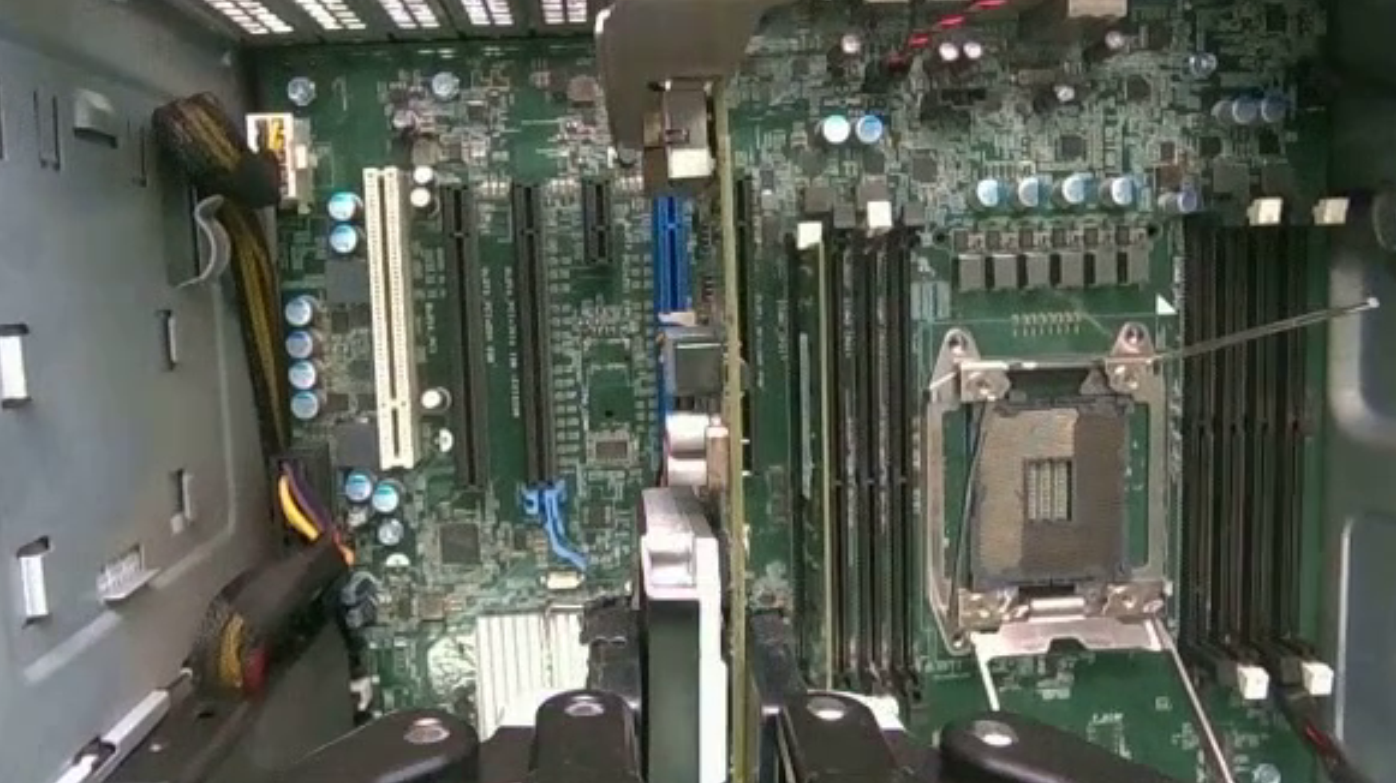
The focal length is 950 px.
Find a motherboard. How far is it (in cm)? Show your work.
Location: (988, 222)
Endpoints: (291, 390), (1320, 390)
Apparent span = 1320 − 291 = 1029 px
Actual span ≈ 31.7 cm
Distance = focal length × actual span / apparent span = 950 × 31.7 / 1029 = 29.3 cm
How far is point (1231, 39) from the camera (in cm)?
28.6
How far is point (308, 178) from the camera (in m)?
0.270
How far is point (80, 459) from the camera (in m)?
0.182
